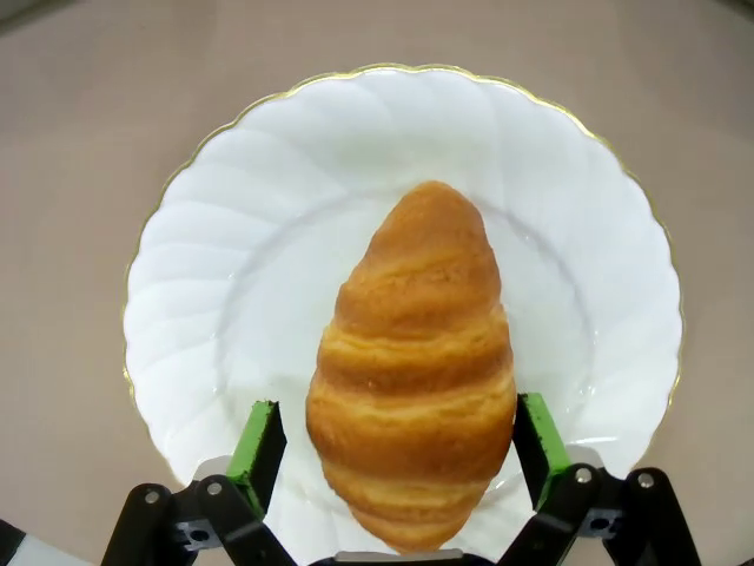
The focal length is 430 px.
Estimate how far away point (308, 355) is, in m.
0.153
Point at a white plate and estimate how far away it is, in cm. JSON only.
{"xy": [265, 221], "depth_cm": 13.6}
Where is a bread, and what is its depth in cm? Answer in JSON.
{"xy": [412, 397], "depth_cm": 11.6}
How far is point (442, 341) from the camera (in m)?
0.117
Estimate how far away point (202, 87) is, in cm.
13.2
